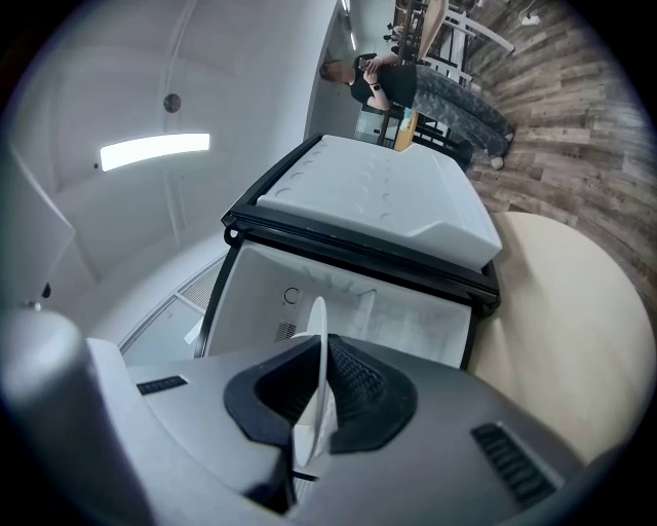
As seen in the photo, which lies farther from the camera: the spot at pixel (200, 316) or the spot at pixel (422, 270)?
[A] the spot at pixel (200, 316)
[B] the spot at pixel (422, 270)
[A]

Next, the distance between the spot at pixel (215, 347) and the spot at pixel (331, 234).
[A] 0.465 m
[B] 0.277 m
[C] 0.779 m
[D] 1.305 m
[B]

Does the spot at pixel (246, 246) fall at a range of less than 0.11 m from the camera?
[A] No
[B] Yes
[A]

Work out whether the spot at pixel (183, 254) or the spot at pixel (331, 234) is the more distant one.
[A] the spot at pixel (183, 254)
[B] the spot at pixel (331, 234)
[A]

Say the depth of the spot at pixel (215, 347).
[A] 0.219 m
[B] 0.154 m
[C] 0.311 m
[A]

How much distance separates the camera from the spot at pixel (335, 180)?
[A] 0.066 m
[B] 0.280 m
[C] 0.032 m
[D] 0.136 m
[B]

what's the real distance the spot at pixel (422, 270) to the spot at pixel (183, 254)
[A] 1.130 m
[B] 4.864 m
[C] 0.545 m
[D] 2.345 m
[D]

